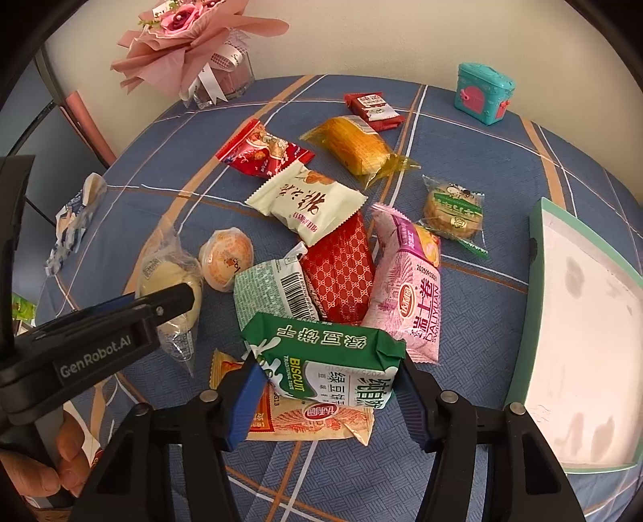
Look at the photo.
(1) Find the distance between the point at (223,421) and the camera. Use millimetres. Format: JSON
Solution: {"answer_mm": 66}
(2) Say how much deeper the point at (187,172) sits than the point at (173,384). Use millimetres. Format: JSON
Solution: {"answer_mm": 113}
(3) Is it the case that the point at (254,271) is closer to the camera than the point at (357,99)? Format: JSON
Solution: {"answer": true}
